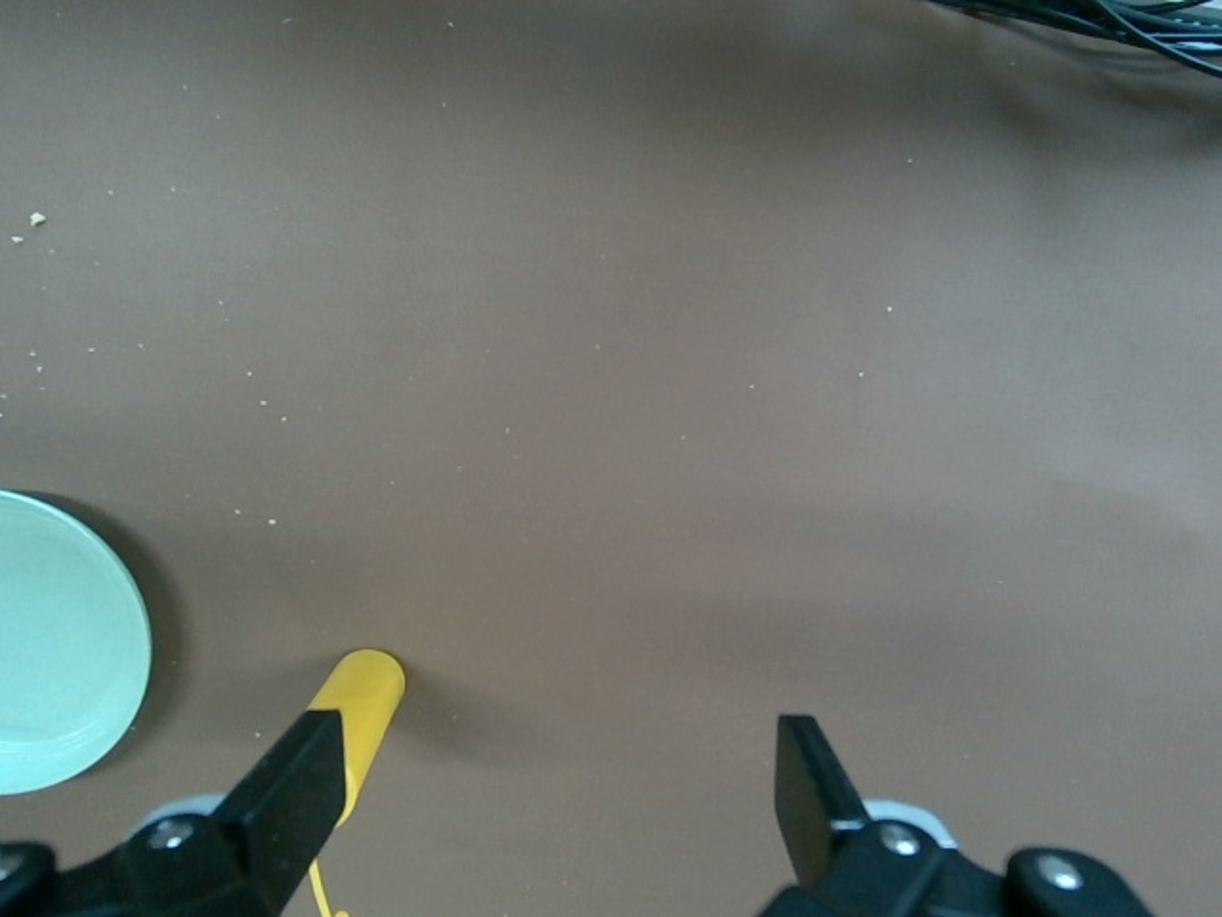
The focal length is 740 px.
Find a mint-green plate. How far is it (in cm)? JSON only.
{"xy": [73, 619], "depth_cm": 47.3}
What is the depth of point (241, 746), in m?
0.496
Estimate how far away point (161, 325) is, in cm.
45.6
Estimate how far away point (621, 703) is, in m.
0.503
